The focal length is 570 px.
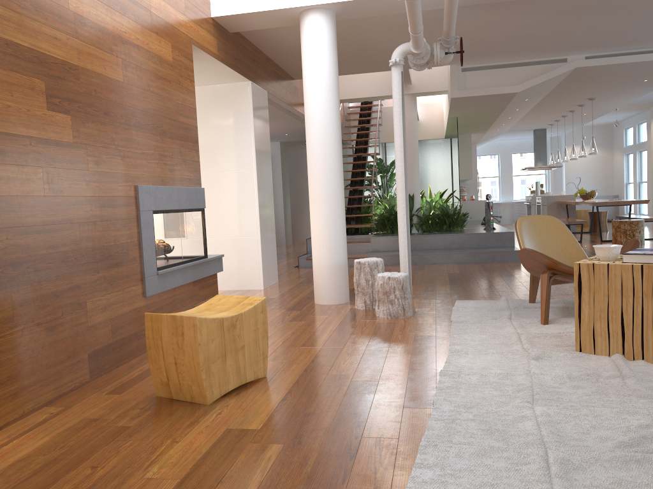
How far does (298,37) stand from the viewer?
6076 millimetres

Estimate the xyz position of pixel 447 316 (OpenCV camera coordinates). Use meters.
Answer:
(0.93, 0.56, 4.35)

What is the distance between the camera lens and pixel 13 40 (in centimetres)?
263

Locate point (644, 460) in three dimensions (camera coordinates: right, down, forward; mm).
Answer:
(1055, 717, 1878)

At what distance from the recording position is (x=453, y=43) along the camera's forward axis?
5.41 meters

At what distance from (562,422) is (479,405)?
340 millimetres

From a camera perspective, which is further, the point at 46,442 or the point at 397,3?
the point at 397,3

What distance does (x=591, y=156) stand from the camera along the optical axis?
16156 millimetres

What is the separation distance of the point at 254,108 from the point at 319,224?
185 cm

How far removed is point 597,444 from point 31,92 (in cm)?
290

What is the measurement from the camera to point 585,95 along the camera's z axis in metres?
9.68

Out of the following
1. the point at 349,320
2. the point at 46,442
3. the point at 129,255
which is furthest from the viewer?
the point at 349,320

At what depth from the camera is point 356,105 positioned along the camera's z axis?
1341cm

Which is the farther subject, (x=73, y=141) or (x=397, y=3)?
(x=397, y=3)

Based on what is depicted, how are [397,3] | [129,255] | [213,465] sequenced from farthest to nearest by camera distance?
[397,3]
[129,255]
[213,465]

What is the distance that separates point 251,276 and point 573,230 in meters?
8.70

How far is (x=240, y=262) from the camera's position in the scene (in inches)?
248

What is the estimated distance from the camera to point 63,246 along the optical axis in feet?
9.61

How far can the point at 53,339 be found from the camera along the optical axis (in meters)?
2.83

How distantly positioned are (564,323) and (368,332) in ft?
4.42

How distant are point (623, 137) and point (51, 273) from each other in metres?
15.8

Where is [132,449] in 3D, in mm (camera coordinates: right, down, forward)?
(-755, 800, 2206)

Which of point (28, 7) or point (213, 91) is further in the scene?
point (213, 91)
